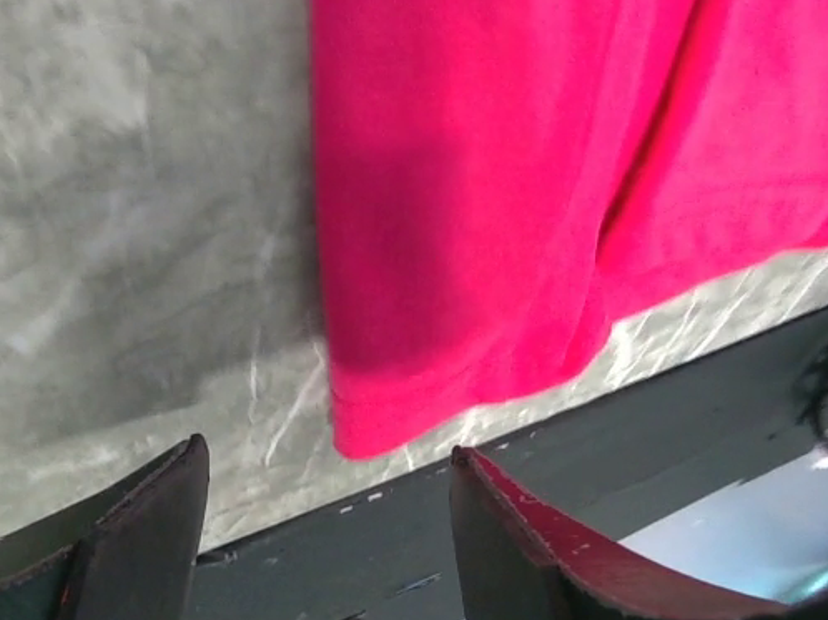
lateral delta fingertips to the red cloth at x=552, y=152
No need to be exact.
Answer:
5 centimetres to the right.
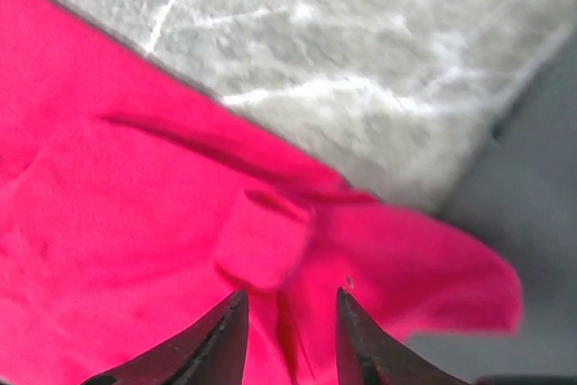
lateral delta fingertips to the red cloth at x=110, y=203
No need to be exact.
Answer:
8 centimetres to the left.
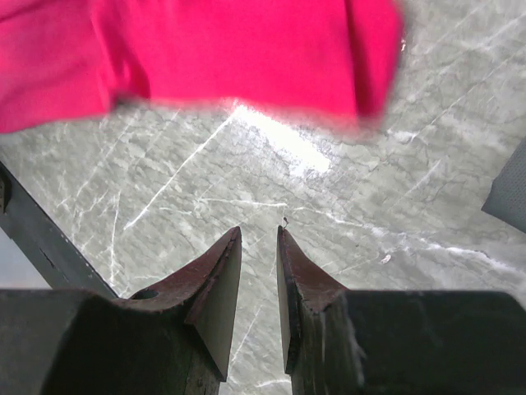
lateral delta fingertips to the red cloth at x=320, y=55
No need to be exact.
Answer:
4 centimetres to the right.
